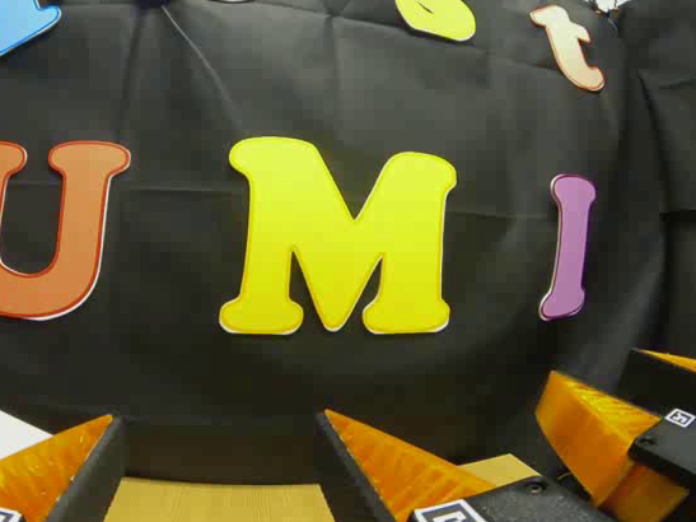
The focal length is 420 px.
At what distance from the camera does point (x=202, y=217) appear?
=> about 0.526 m
Estimate the distance between the camera and point (x=389, y=1).
=> about 0.644 m
What's the distance from my viewpoint to point (x=538, y=164)?
=> about 0.660 m
please estimate depth for point (x=410, y=336)
=> about 0.621 m
